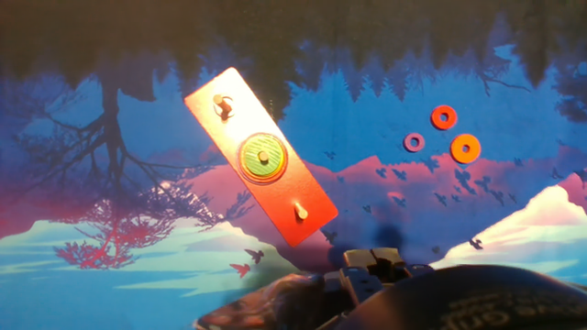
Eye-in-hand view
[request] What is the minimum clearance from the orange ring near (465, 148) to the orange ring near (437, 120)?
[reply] 0.4 inches
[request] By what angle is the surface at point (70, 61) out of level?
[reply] 0°
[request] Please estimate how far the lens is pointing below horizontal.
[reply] 86°
